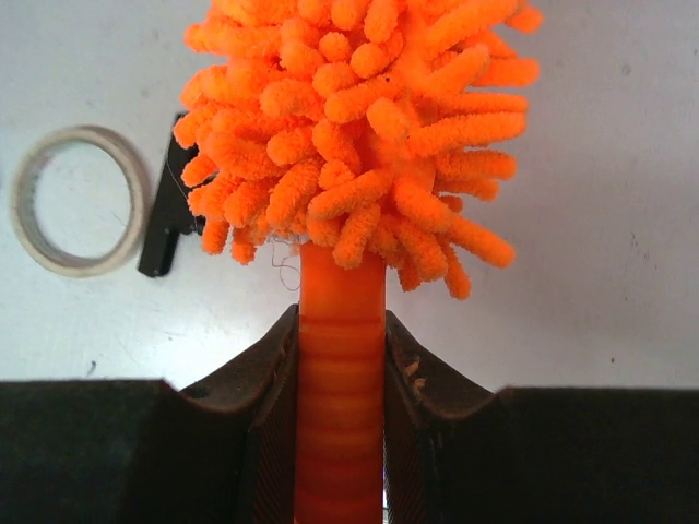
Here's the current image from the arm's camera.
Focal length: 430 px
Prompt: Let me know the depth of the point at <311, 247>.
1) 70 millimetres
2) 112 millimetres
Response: 2)

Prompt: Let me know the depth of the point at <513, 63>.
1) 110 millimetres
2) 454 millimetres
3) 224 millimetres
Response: 1)

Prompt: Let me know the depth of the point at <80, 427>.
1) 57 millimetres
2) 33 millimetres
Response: 2)

